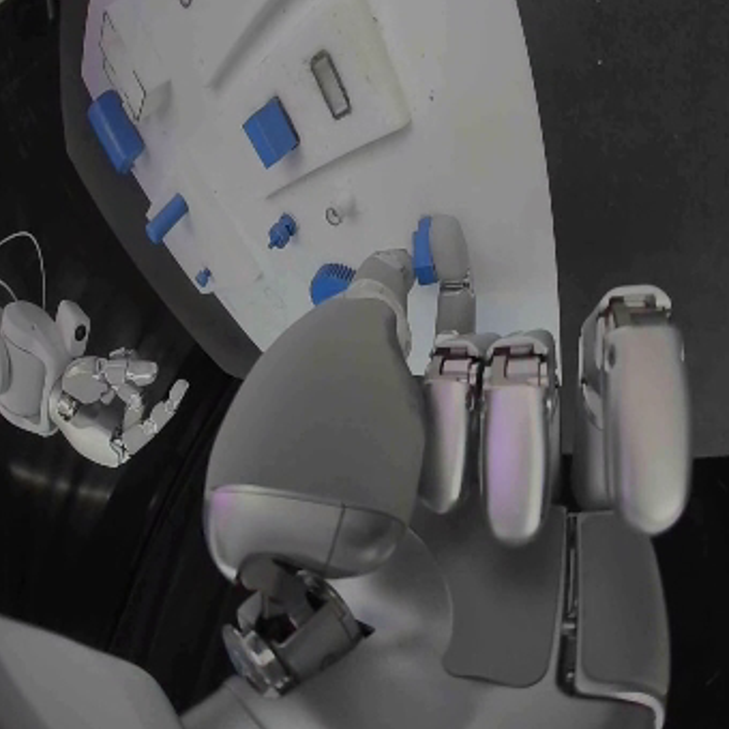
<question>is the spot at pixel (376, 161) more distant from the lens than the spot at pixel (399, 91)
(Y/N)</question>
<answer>Y</answer>
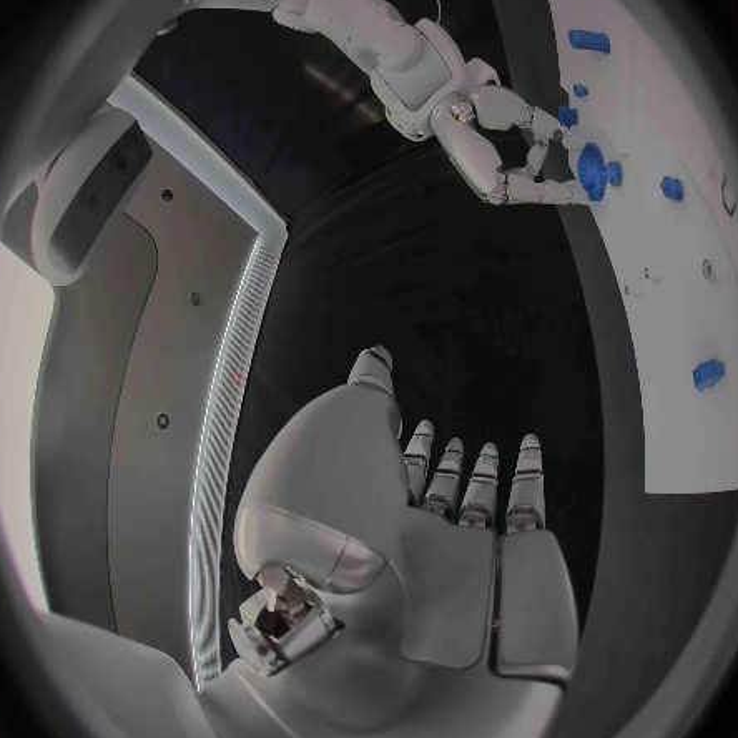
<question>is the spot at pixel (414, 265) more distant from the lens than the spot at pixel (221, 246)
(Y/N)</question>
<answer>N</answer>
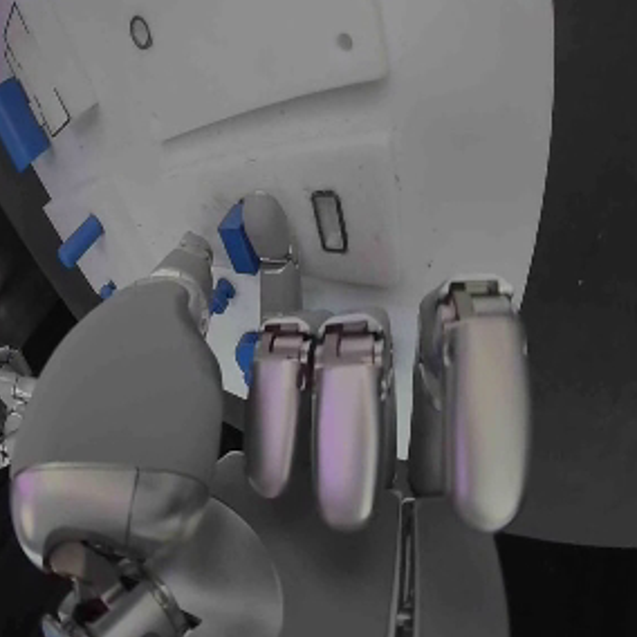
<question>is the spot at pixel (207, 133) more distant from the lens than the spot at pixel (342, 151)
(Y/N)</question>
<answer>Y</answer>
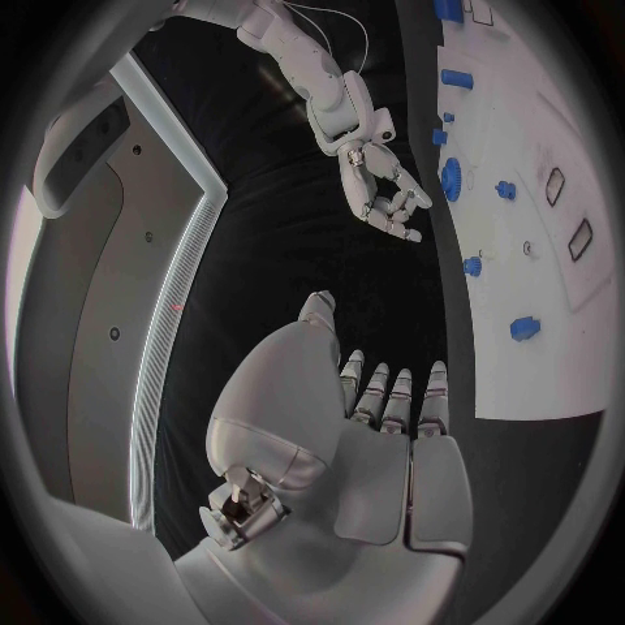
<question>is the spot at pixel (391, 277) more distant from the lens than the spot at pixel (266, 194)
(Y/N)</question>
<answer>N</answer>
